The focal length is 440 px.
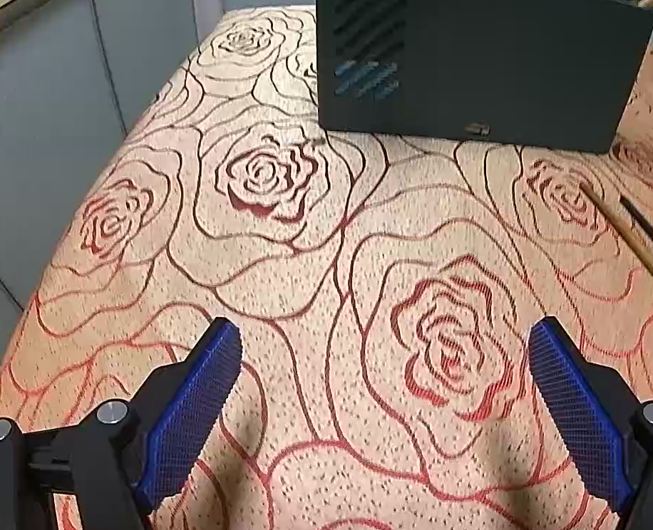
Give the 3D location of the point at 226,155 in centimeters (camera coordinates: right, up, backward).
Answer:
(-6.4, 6.7, -26.5)

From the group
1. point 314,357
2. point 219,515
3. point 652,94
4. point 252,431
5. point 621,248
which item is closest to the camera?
point 219,515

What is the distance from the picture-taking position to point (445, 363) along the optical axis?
0.169m

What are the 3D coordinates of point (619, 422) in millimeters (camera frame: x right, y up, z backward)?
(55, -33, -68)

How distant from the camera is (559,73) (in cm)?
22.0

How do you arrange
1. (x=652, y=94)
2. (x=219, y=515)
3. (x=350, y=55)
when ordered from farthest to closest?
(x=652, y=94) → (x=350, y=55) → (x=219, y=515)

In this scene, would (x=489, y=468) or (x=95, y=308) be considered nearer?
(x=489, y=468)

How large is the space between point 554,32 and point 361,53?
0.115 m

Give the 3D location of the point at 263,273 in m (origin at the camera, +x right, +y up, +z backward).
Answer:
(-0.029, -0.004, -0.203)

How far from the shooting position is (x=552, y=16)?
0.193 m

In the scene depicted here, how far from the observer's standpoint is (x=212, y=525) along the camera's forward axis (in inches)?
5.11

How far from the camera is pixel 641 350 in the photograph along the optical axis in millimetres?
161

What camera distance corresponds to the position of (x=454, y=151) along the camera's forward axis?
262 millimetres

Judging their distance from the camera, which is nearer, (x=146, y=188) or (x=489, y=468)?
(x=489, y=468)

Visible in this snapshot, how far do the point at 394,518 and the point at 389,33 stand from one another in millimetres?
235

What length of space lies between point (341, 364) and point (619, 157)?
0.820ft

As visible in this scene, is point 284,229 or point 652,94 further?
point 652,94

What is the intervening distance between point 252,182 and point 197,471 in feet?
0.525

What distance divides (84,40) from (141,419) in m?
0.789

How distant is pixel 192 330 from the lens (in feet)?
0.598

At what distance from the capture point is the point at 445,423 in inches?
6.00

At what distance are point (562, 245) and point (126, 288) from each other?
221 millimetres

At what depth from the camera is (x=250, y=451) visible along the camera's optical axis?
0.148 m
